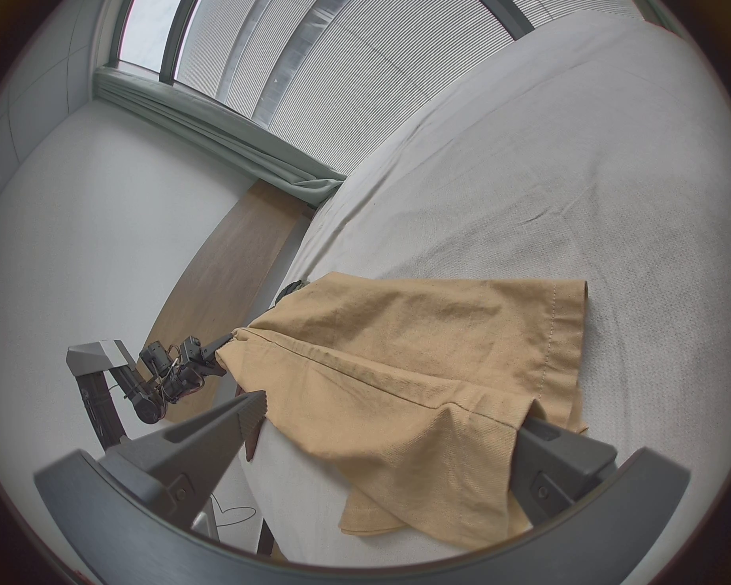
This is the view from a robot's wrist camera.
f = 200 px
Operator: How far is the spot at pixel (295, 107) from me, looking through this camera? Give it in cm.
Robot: ~86.8cm
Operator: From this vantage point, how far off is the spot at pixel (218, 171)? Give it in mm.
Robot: ~1063mm
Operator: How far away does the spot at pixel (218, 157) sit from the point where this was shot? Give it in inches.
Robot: ~41.5in
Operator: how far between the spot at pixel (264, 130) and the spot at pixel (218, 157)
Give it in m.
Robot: ~0.457m
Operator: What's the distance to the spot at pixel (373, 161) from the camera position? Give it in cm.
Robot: ~81.9cm
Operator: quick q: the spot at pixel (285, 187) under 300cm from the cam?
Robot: Yep
